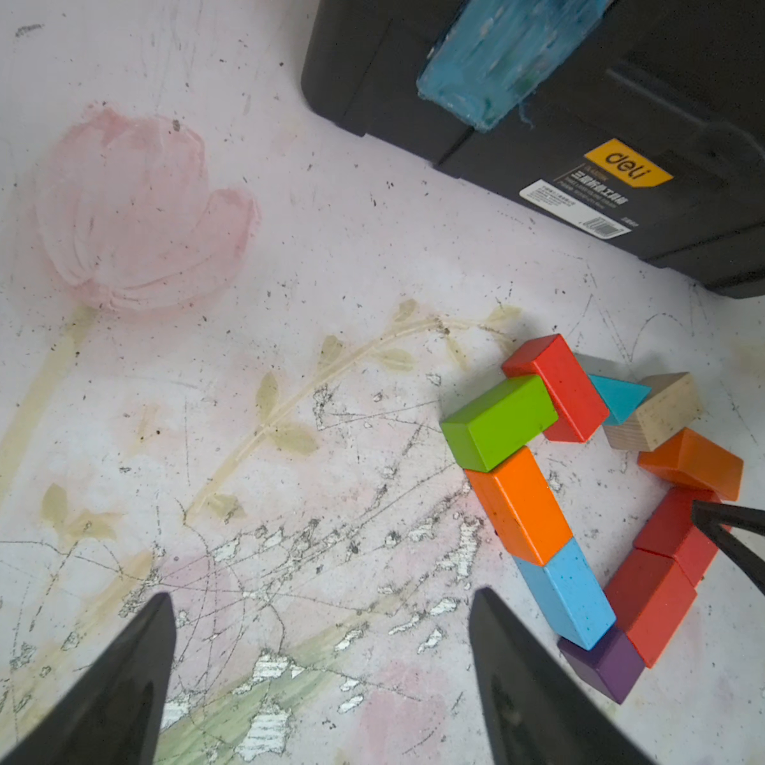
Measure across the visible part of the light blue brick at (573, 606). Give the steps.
Actual size ≈ 5.6 cm
Endpoints: (550, 560), (594, 646)
Size in pixels = √((594 − 550)² + (646 − 560)²) = 97 px
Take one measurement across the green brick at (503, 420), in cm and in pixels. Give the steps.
Actual size ≈ 6.7 cm
Endpoints: (453, 455), (547, 391)
Size in pixels = √((547 − 453)² + (455 − 391)²) = 114 px
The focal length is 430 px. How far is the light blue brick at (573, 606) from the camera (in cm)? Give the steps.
Distance from the camera = focal length × actual size / size in pixels = 430 × 5.6 / 97 = 24.8 cm
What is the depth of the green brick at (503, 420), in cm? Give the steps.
Distance from the camera = focal length × actual size / size in pixels = 430 × 6.7 / 114 = 25.3 cm
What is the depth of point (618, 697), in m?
0.254
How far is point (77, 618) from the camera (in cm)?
20.5
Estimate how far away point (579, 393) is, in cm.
26.8
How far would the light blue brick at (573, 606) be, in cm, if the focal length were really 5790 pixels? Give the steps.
Distance from the camera = focal length × actual size / size in pixels = 5790 × 5.6 / 97 = 334.3 cm
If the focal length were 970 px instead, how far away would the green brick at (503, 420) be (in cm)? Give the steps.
Distance from the camera = focal length × actual size / size in pixels = 970 × 6.7 / 114 = 57.0 cm
